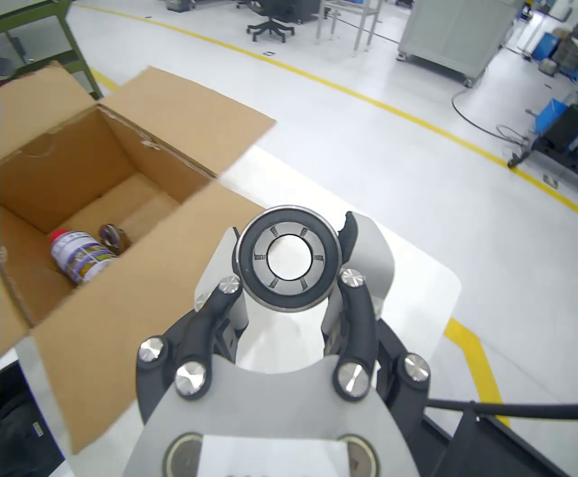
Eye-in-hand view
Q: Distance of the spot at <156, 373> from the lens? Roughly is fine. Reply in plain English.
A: Depth: 7 centimeters.
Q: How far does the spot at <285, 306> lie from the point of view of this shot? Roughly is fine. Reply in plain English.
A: 10 centimeters, roughly.
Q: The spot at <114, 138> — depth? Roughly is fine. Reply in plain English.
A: About 41 centimeters.
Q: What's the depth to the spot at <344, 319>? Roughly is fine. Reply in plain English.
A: The spot at <344, 319> sits about 8 centimeters away.
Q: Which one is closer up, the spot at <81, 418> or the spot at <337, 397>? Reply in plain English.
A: That's the spot at <337, 397>.
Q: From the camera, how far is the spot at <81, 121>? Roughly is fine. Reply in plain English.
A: About 35 centimeters.
